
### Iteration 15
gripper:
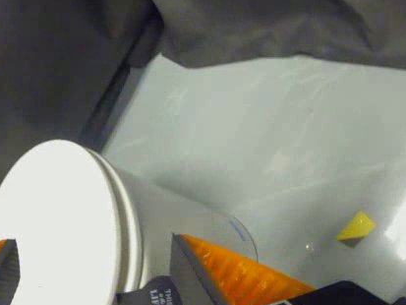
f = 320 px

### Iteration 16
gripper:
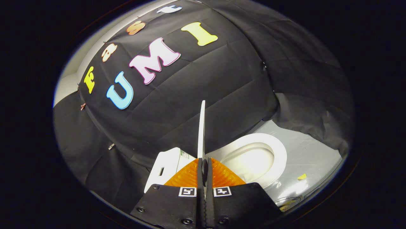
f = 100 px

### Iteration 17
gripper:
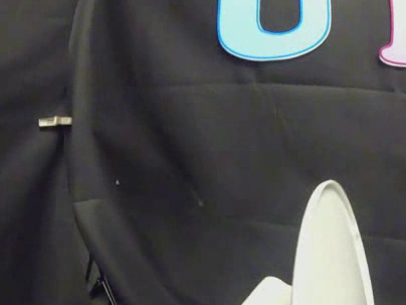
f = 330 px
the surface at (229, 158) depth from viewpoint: 34.2 inches.
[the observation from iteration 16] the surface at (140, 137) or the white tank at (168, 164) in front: The white tank at (168, 164).
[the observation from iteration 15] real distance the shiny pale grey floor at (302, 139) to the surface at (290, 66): 8.2 inches.
